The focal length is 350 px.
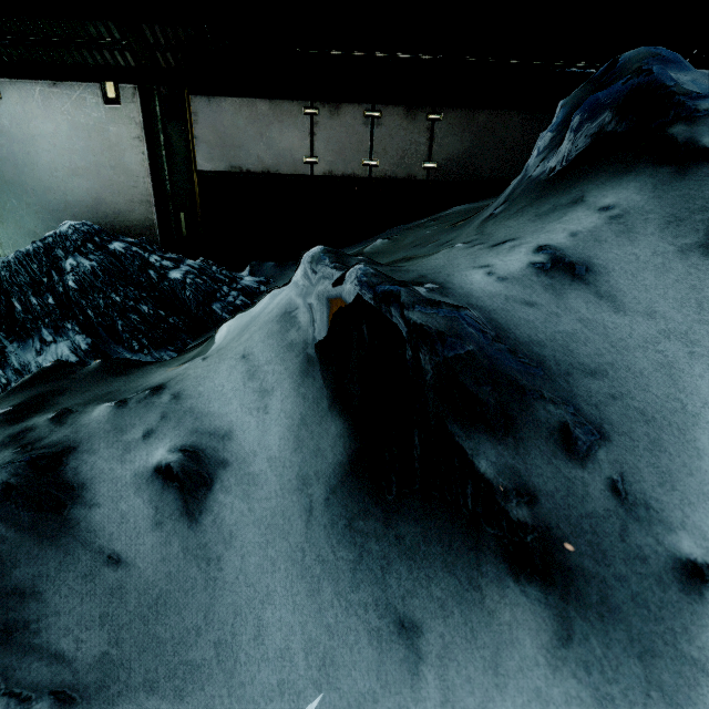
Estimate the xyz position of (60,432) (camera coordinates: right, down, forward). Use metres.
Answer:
(-1.06, 0.28, 1.28)

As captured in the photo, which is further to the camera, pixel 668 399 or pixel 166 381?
pixel 166 381

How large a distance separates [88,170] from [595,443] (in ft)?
13.9

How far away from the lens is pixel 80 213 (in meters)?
3.32

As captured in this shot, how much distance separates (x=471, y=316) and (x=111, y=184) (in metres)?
3.71

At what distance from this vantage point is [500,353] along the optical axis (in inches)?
36.4

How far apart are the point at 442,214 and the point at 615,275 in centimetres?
233

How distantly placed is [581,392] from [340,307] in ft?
2.33

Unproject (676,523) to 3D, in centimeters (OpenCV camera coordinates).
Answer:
(68, 36, 75)

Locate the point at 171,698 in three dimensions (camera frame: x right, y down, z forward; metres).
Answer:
(-0.45, 0.85, 0.87)

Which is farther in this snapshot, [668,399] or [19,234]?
[19,234]

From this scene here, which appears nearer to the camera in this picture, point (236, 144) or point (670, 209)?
point (670, 209)

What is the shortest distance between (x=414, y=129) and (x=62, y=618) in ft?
12.0

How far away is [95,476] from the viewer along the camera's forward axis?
117 cm

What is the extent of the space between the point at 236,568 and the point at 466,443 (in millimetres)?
752

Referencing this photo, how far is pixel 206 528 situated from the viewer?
3.58 ft

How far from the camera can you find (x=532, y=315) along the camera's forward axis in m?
1.06

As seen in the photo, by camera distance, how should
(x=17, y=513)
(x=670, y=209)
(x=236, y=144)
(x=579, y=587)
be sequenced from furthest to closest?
1. (x=236, y=144)
2. (x=670, y=209)
3. (x=17, y=513)
4. (x=579, y=587)

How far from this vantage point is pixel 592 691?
693 mm

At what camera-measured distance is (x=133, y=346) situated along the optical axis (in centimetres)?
229

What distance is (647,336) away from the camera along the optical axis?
972 millimetres

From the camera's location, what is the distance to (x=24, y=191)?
10.7 ft

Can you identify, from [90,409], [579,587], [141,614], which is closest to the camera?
[579,587]
